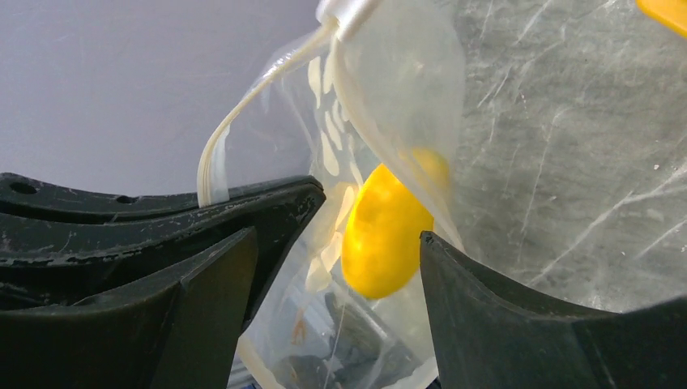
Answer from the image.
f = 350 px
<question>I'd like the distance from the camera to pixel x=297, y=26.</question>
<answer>About 46.6 cm from the camera.</answer>
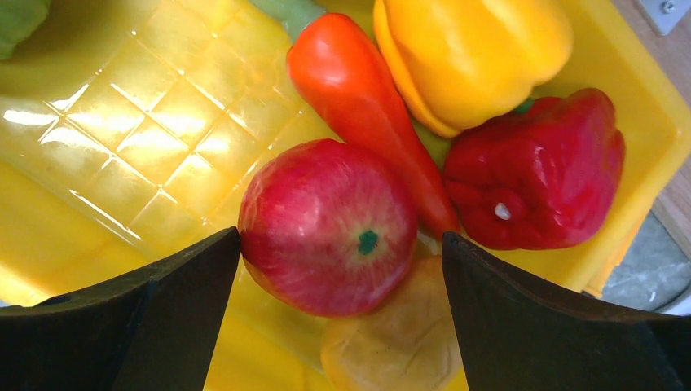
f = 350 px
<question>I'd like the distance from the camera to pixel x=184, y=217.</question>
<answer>About 18.5 cm from the camera.</answer>
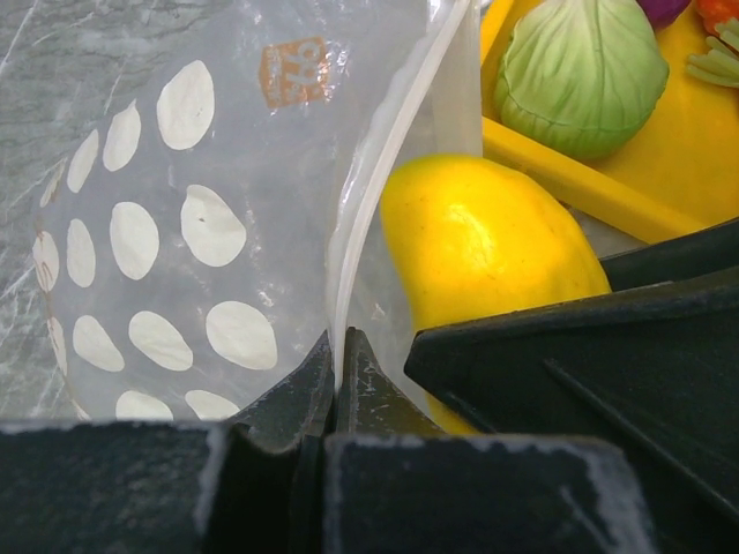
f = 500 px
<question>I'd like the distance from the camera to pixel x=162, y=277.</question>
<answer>About 18.6 cm from the camera.</answer>
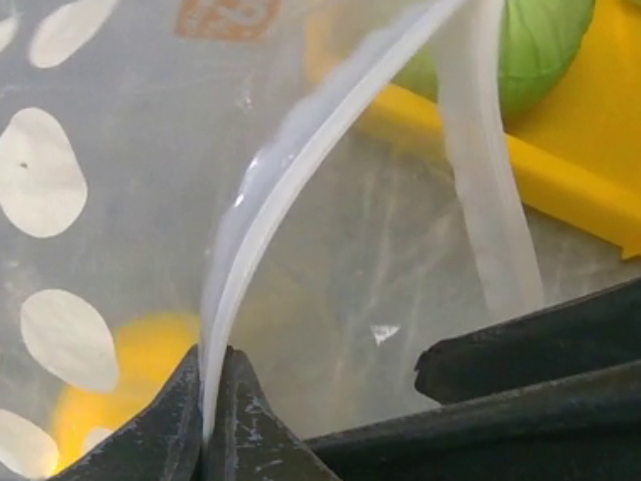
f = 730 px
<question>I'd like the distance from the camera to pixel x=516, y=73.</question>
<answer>About 31.9 cm from the camera.</answer>
